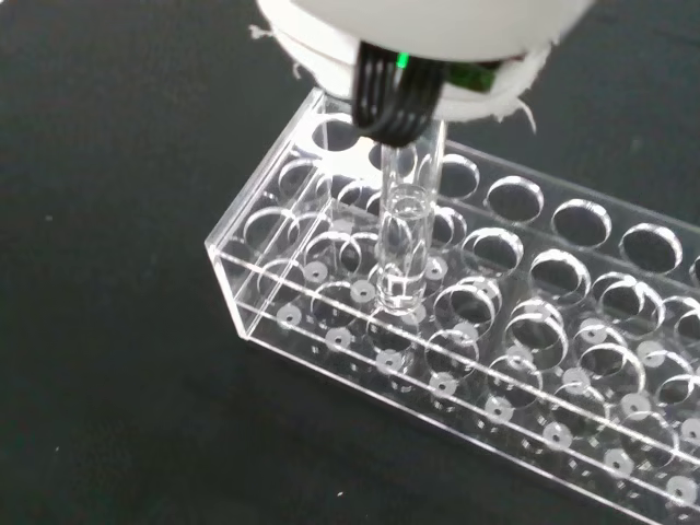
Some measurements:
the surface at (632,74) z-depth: 14.4 inches.
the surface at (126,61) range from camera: 14.6 inches.
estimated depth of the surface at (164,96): 14.1 inches.
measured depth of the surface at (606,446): 10.3 inches.
